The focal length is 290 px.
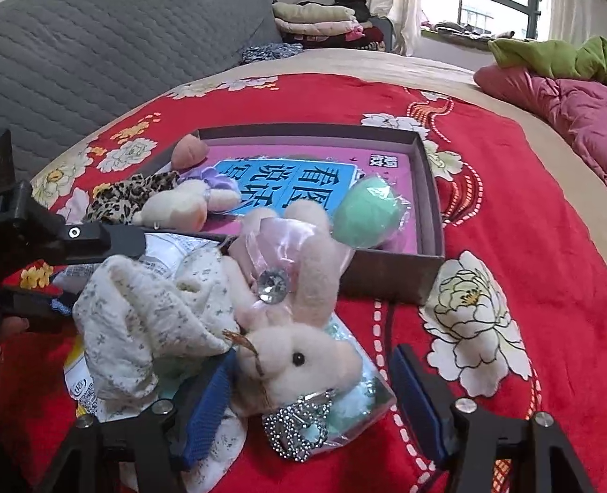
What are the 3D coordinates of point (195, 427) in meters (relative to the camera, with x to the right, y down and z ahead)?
(-0.031, 0.050, 0.065)

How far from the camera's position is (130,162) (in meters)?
0.358

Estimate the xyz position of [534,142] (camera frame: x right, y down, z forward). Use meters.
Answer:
(0.469, -0.231, 0.423)

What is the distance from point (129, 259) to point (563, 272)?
302 mm

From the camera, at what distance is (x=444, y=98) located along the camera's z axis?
0.505 metres

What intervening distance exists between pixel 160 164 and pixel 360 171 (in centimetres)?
23.9

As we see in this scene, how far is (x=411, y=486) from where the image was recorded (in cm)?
8.9

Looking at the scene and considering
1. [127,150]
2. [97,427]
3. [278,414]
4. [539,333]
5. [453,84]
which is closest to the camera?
[97,427]

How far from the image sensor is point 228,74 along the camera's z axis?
0.847 meters

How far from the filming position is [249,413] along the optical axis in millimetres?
105

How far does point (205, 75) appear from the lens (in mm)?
958

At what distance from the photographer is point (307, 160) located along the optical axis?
316 mm

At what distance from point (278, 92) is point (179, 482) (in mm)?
607

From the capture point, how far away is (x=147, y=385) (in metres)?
0.089

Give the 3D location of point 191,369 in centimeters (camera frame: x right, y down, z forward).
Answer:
(-4.8, 5.1, 10.7)

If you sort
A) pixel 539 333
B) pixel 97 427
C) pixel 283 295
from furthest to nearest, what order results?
pixel 539 333, pixel 283 295, pixel 97 427

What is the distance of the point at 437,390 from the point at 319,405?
4.5cm

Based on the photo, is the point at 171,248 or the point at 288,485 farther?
the point at 171,248

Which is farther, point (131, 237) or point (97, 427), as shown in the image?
point (131, 237)

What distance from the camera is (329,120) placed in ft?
1.333

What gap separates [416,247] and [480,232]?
0.261ft

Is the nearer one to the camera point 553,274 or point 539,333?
point 539,333

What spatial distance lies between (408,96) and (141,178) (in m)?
0.488
